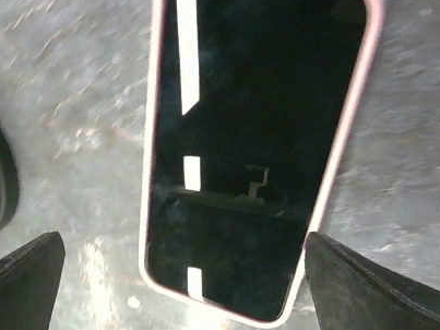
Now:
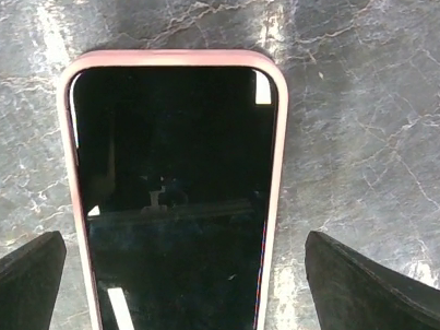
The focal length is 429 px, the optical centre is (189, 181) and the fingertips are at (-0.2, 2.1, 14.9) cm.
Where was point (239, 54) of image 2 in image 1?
out of view
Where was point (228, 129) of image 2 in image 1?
[309, 50]
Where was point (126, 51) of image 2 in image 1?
out of view
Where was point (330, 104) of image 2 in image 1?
[428, 48]
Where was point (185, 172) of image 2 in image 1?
[257, 88]
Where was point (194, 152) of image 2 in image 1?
[271, 69]
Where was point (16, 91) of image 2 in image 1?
out of view
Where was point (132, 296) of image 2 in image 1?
[182, 208]
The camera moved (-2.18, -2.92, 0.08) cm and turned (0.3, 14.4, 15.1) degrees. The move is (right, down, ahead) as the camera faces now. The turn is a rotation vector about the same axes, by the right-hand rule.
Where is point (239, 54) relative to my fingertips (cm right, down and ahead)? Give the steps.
Same point in image 1: out of view, so can't triangulate
Estimated depth ≈ 13.3 cm
Right of the camera = (x − centre x) × depth ÷ focal length = (239 − 189) × 13.3 ÷ 429 = 1.6 cm
Down from the camera = (y − centre y) × depth ÷ focal length = (54 − 181) × 13.3 ÷ 429 = -3.9 cm
From the fingertips = (right, down, depth) − fingertips = (1.6, -3.9, 13.3) − (-0.2, 2.1, 14.9) = (1.8, -6.0, -1.6) cm
Between the fingers? no
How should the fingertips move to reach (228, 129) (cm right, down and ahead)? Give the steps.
Same point in image 1: (309, 50)
Lens distortion: small
With the camera's turn undone = (309, 50) rotated by (-0.3, -14.4, -15.1) degrees = (163, 44)
Disparity in y = 44 − 129 = -85 px
Pixels from centre = 44 − 181 = -137 px
Depth = (focal length × move down − pixels from centre × move ahead) ÷ disparity = (429 × (-2.92) − (-137) × 0.08) ÷ (-85) = (-1252.68 − (-10.96)) ÷ (-85) = -1241.72 ÷ (-85) = 14.6 cm
Right of the camera = (x − centre x) × depth ÷ focal length = (228 − 189) × 14.6 ÷ 429 = 1.3 cm
Down from the camera = (y − centre y) × depth ÷ focal length = (129 − 181) × 14.6 ÷ 429 = -1.8 cm
From the fingertips = (right, down, depth) − fingertips = (1.3, -1.8, 14.6) − (-0.2, 2.1, 14.9) = (1.5, -3.9, -0.3) cm
Between the fingers? no
